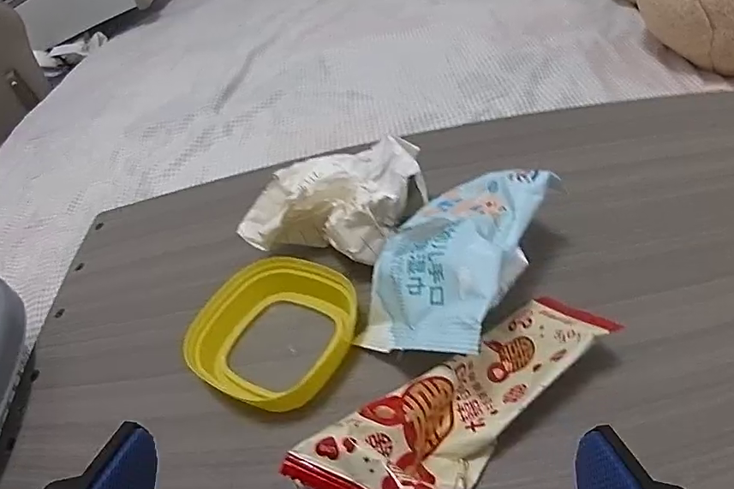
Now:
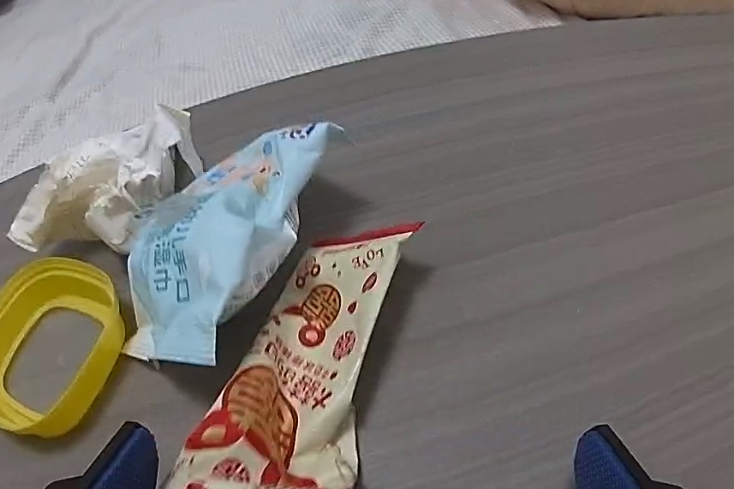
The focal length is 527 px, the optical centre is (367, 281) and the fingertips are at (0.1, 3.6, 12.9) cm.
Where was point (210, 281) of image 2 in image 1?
[470, 290]
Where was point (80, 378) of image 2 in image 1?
[323, 362]
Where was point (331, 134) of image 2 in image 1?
[550, 181]
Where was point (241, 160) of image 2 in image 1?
[465, 194]
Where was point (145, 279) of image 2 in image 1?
[395, 284]
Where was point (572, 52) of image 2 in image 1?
[720, 119]
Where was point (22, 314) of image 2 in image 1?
[246, 304]
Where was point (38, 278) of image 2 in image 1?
[267, 274]
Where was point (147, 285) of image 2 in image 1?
[397, 289]
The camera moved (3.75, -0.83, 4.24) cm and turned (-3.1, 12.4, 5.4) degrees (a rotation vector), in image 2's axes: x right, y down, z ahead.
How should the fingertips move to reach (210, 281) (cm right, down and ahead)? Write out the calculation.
In image 1: (470, 290)
Lens distortion: small
Without the rotation = (470, 290) rotated by (3.1, -12.4, -5.4) degrees = (354, 257)
Parallax in x = 354 - 210 = 144 px
Pixels from centre = 354 - 367 = -13 px
Depth = (focal length * move right - pixels from centre * move ahead) / parallax = (527 * 3.75 - (-13) * 4.24) / 144 = (1976.25 - (-55.12)) / 144 = 2031.37 / 144 = 14.1 cm
Right of the camera ≈ -4.4 cm
Down from the camera ≈ 0.0 cm
From the fingertips = (right, down, depth) - fingertips = (-4.4, 0.0, 14.1) - (0.1, 3.6, 12.9) = (-4.5, -3.6, 1.2) cm
Is that point where the fingertips would close? no
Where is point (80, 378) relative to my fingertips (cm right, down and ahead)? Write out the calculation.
In image 1: (323, 362)
Lens distortion: too large to triangulate
Estimated depth ≈ 15.8 cm
Right of the camera ≈ -9.7 cm
Down from the camera ≈ 3.3 cm
From the fingertips = (right, down, depth) - fingertips = (-9.7, 3.3, 15.8) - (0.1, 3.6, 12.9) = (-9.8, -0.3, 2.9) cm
Is that point where the fingertips would close? no
